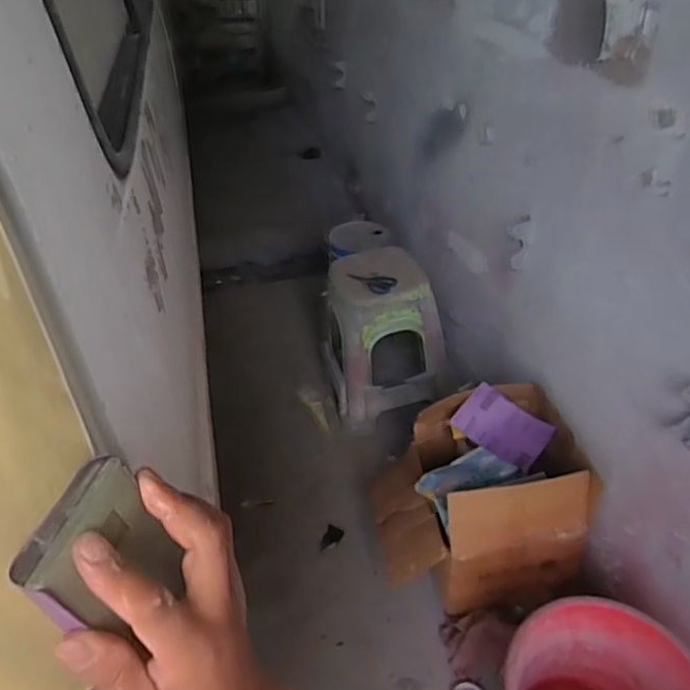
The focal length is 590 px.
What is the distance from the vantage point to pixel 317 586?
1560 mm

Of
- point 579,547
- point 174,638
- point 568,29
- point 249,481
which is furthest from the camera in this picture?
point 249,481

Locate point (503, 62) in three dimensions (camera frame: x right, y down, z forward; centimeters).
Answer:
(44.2, -79.8, 162.2)

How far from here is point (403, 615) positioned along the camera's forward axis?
4.911 feet

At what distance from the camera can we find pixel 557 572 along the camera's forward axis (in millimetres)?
1489

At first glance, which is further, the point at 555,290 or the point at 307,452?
the point at 307,452

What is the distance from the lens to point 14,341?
0.27 m

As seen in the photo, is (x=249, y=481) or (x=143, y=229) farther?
(x=249, y=481)

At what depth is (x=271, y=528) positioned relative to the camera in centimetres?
167.9

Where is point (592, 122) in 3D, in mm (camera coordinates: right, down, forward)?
(529, -484, 1258)

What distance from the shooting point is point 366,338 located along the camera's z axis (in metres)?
1.83

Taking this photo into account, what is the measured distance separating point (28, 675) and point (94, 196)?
28.4cm

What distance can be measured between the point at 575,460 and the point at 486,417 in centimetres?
22.9

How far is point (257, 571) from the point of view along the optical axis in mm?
1563

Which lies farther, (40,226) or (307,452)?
(307,452)

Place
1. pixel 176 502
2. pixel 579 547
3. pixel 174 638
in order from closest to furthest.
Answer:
pixel 174 638, pixel 176 502, pixel 579 547

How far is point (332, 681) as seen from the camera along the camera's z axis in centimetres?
138.4

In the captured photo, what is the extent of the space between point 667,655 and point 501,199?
115.3cm

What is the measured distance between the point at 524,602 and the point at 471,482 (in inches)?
14.67

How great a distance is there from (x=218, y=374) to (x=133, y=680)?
1599 millimetres

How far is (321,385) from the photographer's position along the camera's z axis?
7.996 ft

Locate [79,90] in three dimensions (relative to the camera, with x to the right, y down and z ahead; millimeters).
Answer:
(-191, -184, 410)

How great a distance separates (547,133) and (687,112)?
0.47 m
